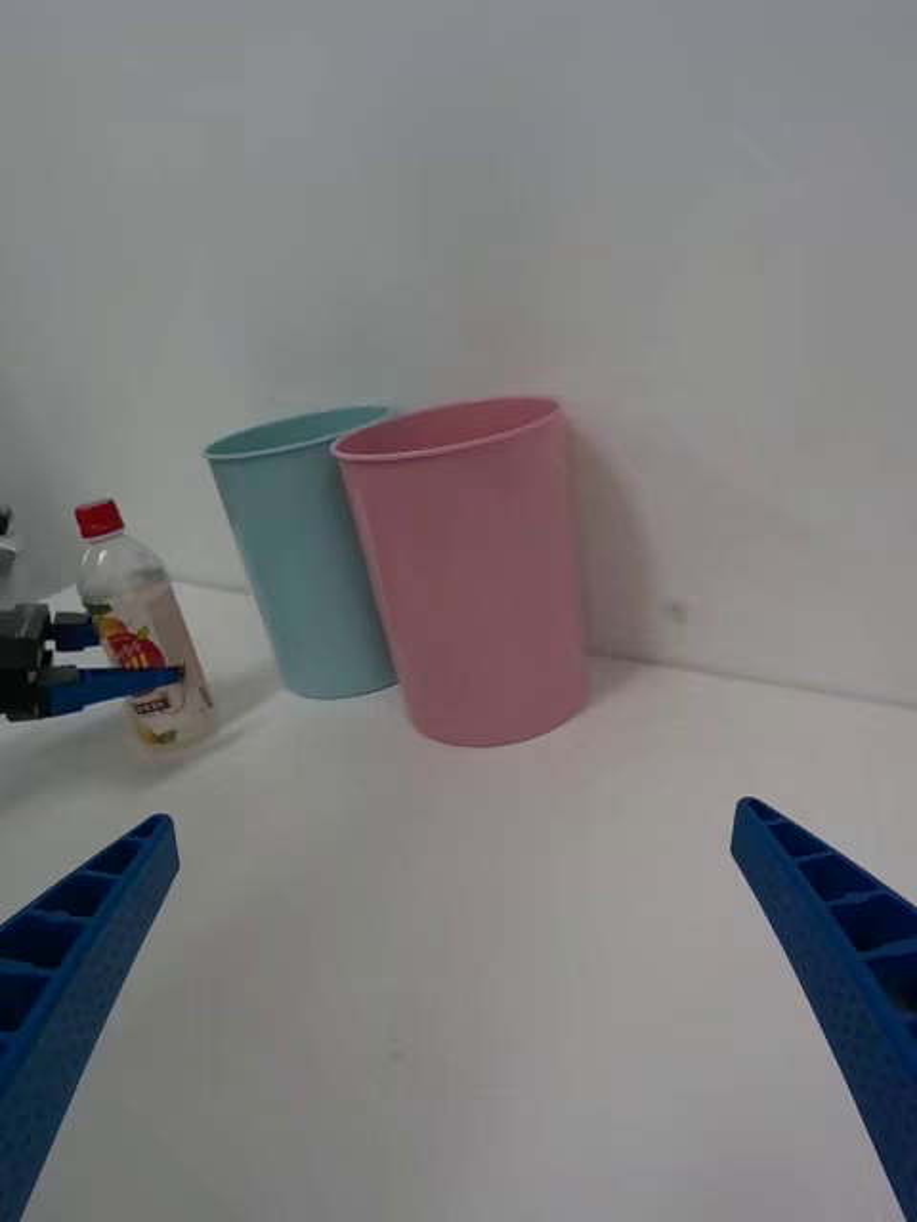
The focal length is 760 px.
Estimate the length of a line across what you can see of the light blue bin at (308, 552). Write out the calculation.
Real size ≈ 25.5 cm
Edges: (297, 416), (303, 695)
Apparent size = √((303 − 297)² + (695 − 416)²) = 279 px
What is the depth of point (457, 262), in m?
0.561
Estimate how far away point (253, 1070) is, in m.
0.343
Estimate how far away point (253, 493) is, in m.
0.570
